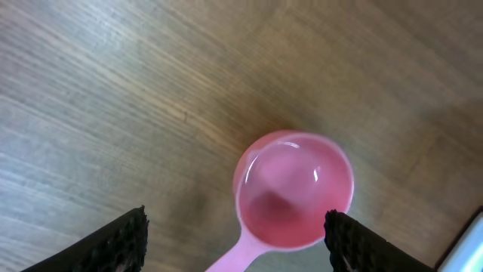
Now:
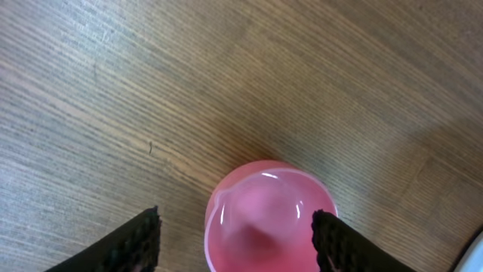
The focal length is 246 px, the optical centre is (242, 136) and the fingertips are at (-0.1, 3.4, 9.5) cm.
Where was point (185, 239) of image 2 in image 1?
[213, 201]
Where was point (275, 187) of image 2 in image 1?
[295, 155]
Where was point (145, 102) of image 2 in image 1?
[182, 75]
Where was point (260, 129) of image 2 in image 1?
[284, 103]
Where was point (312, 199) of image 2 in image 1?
[330, 167]
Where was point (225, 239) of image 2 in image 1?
[248, 203]
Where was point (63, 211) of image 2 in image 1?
[108, 170]
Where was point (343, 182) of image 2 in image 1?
[357, 155]
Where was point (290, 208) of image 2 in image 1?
[309, 175]
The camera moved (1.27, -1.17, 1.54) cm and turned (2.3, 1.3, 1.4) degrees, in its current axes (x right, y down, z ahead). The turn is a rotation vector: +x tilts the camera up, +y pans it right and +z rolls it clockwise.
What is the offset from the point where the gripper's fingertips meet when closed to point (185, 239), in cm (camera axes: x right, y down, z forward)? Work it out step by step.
In image 1: (213, 201)
Lens distortion: small
With the camera's turn undone = (213, 201) rotated by (-2.3, -1.3, -1.4) degrees = (209, 213)
Shift in y = 213 - 239 = -26 px
Pixels from centre = 213 - 136 = 77 px
Depth = (focal length · move down - pixels from centre · move ahead) / shift = (246 · (-1.17) - 77 · 1.54) / (-26) = (-287.82 - 118.58) / (-26) = -406.4 / (-26) = 15.6 cm
Right of the camera = (x - centre x) · depth / focal length = (185 - 242) · 15.6 / 246 = -3.6 cm
Down from the camera = (y - centre y) · depth / focal length = (239 - 136) · 15.6 / 246 = 6.5 cm
Offset = (right, down, depth) - fingertips = (-3.6, 6.5, 15.6) - (-0.1, 3.4, 9.5) = (-3.5, 3.1, 6.1) cm
Between the fingers? no
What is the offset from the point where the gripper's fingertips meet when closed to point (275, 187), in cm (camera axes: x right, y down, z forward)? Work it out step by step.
In image 1: (295, 155)
Lens distortion: small
With the camera's turn undone = (295, 155) rotated by (-2.3, -1.3, -1.4) degrees = (290, 164)
Shift in y = 164 - 187 = -23 px
Pixels from centre = 164 - 136 = 28 px
Depth = (focal length · move down - pixels from centre · move ahead) / shift = (246 · (-1.17) - 28 · 1.54) / (-23) = (-287.82 - 43.12) / (-23) = -330.94 / (-23) = 14.4 cm
Right of the camera = (x - centre x) · depth / focal length = (275 - 242) · 14.4 / 246 = 1.9 cm
Down from the camera = (y - centre y) · depth / focal length = (187 - 136) · 14.4 / 246 = 3.0 cm
Offset = (right, down, depth) - fingertips = (1.9, 3.0, 14.4) - (-0.1, 3.4, 9.5) = (2.0, -0.4, 4.9) cm
Between the fingers? no
